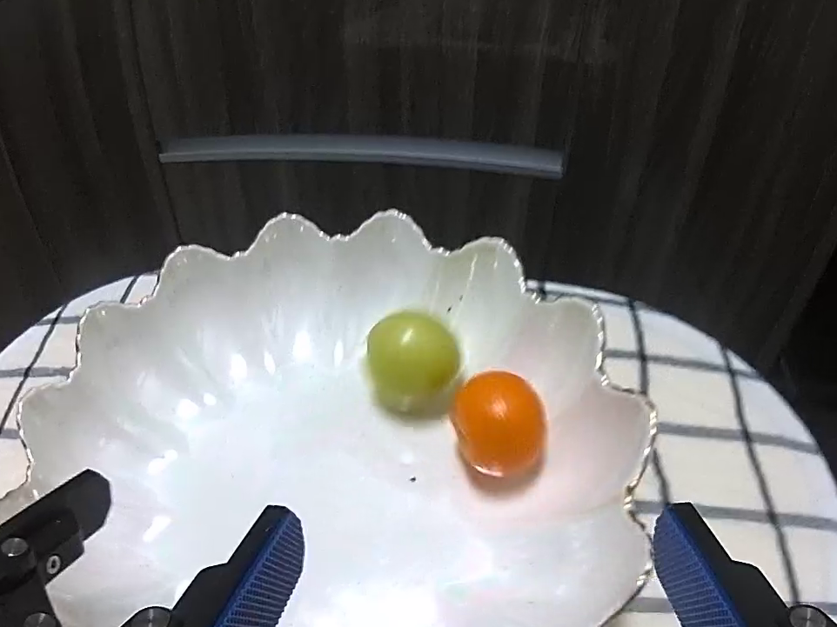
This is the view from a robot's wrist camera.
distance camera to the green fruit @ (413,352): 9.9 inches
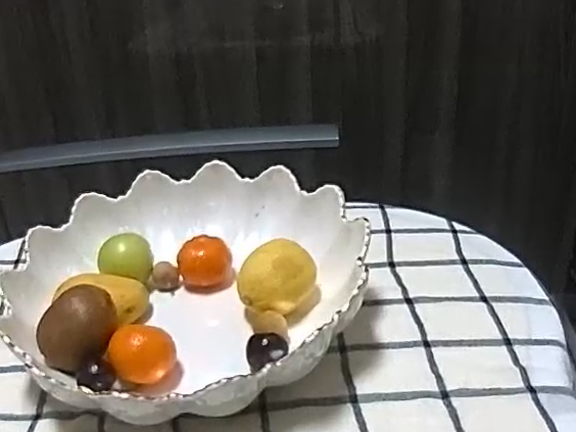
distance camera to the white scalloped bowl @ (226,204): 22.2 inches
